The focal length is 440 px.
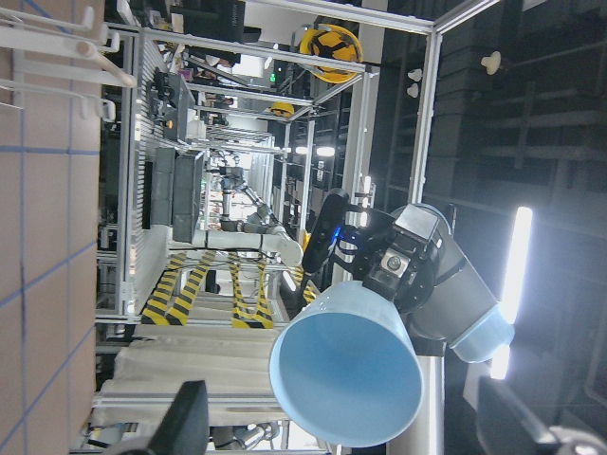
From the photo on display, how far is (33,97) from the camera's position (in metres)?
0.787

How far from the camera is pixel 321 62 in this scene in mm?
1788

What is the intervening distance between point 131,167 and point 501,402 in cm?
180.8

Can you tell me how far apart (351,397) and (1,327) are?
64.8cm

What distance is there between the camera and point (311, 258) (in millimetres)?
444

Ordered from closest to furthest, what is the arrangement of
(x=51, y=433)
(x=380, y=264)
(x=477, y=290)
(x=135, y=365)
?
1. (x=380, y=264)
2. (x=477, y=290)
3. (x=51, y=433)
4. (x=135, y=365)

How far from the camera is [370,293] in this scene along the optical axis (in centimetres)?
35.0

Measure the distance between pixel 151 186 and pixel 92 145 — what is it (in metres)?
0.851

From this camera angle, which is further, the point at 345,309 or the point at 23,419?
the point at 23,419

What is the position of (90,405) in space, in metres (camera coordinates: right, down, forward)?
(-0.589, 0.474, 1.183)

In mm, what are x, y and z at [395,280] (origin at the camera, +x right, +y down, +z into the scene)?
(70, 43, 366)

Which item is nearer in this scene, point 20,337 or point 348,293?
point 348,293

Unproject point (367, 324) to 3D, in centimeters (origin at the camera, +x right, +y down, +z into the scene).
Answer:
(4.4, 7.5, 34.6)

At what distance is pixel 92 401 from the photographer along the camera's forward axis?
120.1 cm

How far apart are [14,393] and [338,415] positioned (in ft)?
2.343

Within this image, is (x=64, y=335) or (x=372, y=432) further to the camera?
(x=64, y=335)

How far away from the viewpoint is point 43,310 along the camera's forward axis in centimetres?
86.8

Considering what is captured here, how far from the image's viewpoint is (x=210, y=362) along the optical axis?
2.673m

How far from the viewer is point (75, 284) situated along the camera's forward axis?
1.032 metres

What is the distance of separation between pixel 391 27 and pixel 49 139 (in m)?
0.910

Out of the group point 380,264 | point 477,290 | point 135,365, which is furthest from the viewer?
point 135,365

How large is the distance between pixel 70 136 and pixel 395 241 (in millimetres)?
871

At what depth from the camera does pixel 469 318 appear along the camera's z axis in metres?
0.479
